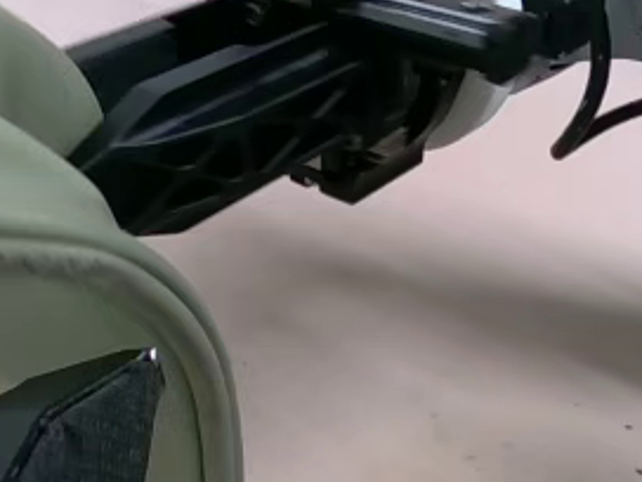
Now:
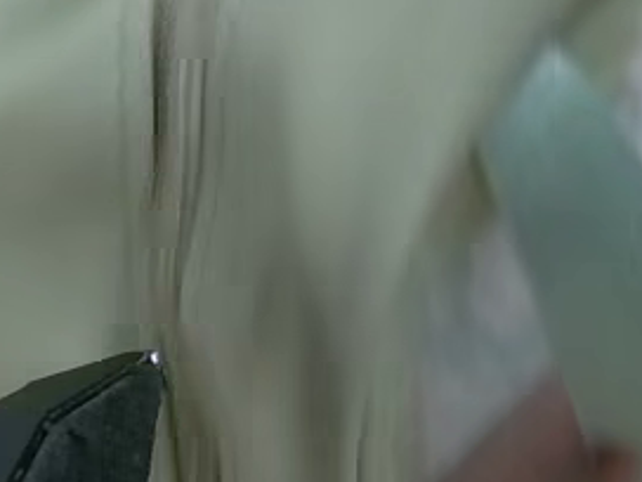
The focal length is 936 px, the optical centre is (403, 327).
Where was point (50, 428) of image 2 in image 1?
on the gripper
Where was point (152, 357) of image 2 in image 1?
on the gripper
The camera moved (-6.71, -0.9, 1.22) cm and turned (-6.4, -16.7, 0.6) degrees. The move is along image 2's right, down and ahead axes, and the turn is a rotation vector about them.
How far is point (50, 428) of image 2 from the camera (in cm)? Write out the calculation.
In image 1: it moves with the camera, so can't triangulate
Estimated depth ≈ 7.6 cm
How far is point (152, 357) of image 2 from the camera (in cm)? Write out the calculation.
In image 1: it moves with the camera, so can't triangulate
Estimated depth ≈ 10.1 cm
